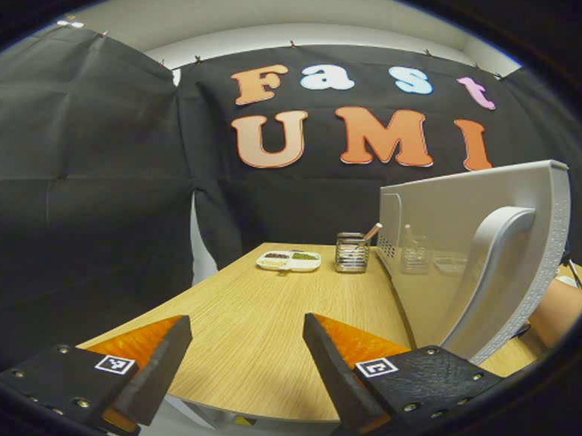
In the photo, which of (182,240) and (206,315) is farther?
(182,240)

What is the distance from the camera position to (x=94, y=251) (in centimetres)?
60.5

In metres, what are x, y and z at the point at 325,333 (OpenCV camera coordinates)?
(0.022, 0.073, 0.121)

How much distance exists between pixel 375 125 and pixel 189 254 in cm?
109.9

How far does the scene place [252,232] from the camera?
109.1 centimetres

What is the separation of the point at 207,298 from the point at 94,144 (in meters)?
0.74

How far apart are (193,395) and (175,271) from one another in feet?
3.16

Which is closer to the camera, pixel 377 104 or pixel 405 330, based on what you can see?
pixel 405 330

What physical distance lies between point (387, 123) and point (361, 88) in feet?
0.71

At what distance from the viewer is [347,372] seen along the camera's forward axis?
79 millimetres

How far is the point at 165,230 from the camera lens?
945 millimetres

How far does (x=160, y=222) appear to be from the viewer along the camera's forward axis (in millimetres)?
919

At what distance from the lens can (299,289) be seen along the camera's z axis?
1.626 ft

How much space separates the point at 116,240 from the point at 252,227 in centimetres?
59.6

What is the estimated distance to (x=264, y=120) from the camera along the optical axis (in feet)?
3.20

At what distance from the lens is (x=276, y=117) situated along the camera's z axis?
3.162 ft

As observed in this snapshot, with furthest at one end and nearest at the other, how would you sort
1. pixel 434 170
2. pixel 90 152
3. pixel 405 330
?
pixel 434 170
pixel 90 152
pixel 405 330

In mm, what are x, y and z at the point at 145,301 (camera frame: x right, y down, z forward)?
(-602, 406, 822)

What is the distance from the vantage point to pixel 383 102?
0.87 metres

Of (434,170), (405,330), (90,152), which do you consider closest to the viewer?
(405,330)

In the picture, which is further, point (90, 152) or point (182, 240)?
point (182, 240)

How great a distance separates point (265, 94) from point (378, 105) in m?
0.51

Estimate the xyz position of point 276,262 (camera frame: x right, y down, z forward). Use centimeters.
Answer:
(-3.9, 13.8, 64.8)
